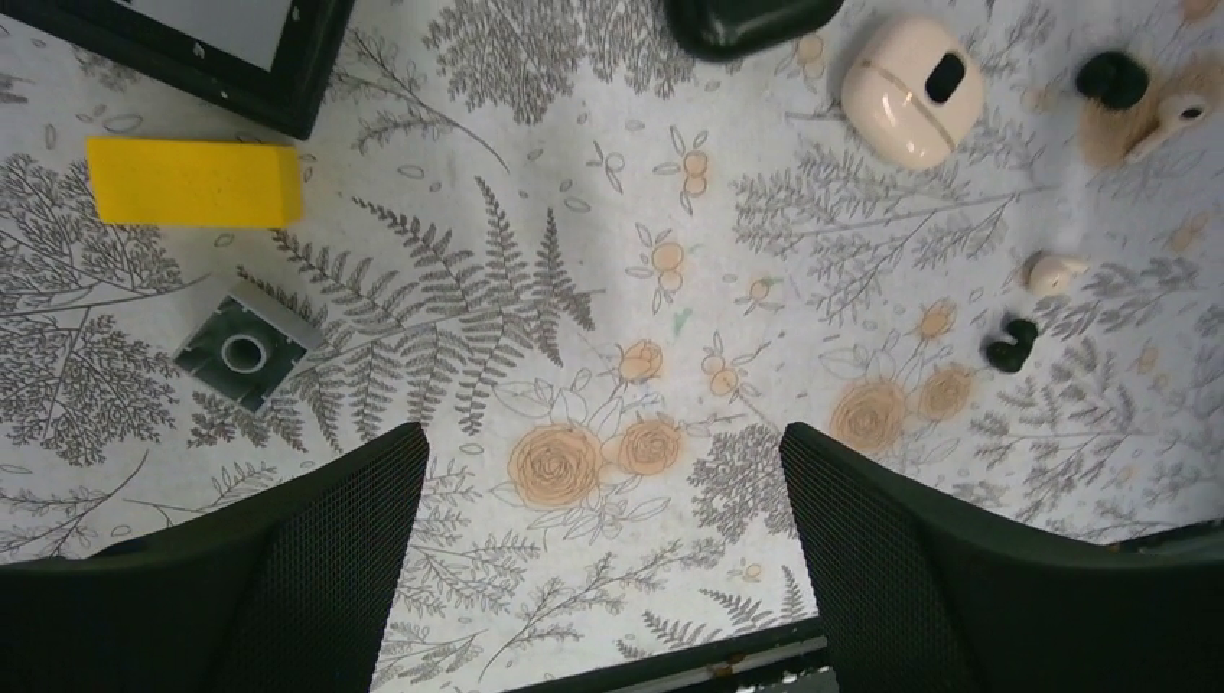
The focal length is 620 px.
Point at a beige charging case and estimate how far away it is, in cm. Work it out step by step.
Location: (915, 85)
Edges: (864, 49), (963, 137)
Apparent size = √((963 - 864)² + (137 - 49)²) = 132 px
Physical size ≈ 5.1 cm
Distance from the camera = focal length · physical size / apparent size = 620 · 5.1 / 132 = 24.0 cm
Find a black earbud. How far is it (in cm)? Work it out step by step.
Location: (1005, 352)
Edges: (995, 367), (1033, 323)
Apparent size = √((1033 - 995)² + (367 - 323)²) = 58 px
Physical size ≈ 2.6 cm
Distance from the camera = focal length · physical size / apparent size = 620 · 2.6 / 58 = 27.8 cm
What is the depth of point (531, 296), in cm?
23.9
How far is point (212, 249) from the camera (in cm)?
21.0
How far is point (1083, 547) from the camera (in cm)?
7.5
